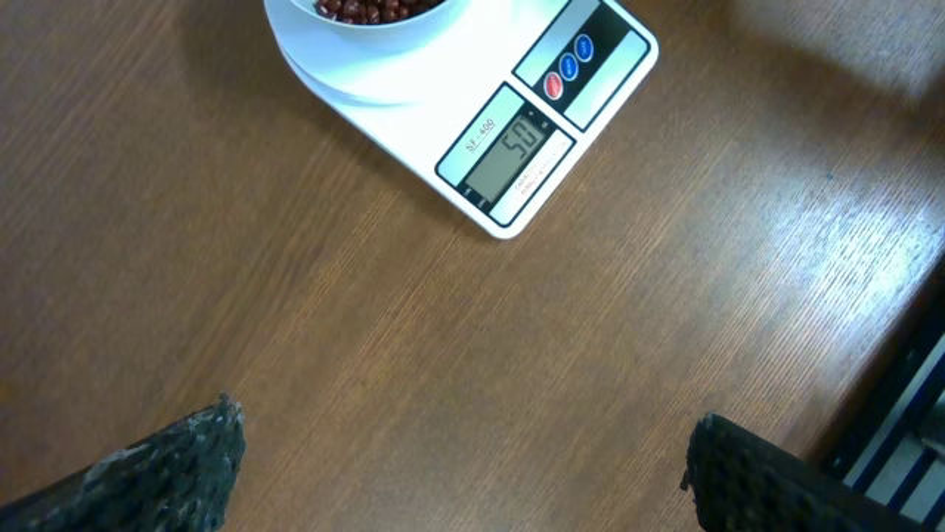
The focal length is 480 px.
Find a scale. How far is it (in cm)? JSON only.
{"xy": [488, 105], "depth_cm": 27.9}
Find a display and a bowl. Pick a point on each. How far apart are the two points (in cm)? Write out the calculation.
Display: at (523, 138), depth ≈ 28.1 cm
Bowl: at (402, 36), depth ≈ 23.7 cm
Difference in the image plane ≈ 7.6 cm
Depth difference = 28.1 - 23.7 = 4.4 cm
Straight-line distance = √(difference in the image plane² + depth difference²) = √(7.6² + 4.4²) = 8.8 cm
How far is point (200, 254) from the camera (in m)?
0.305
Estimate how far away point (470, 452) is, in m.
0.292
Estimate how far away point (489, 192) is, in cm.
28.1
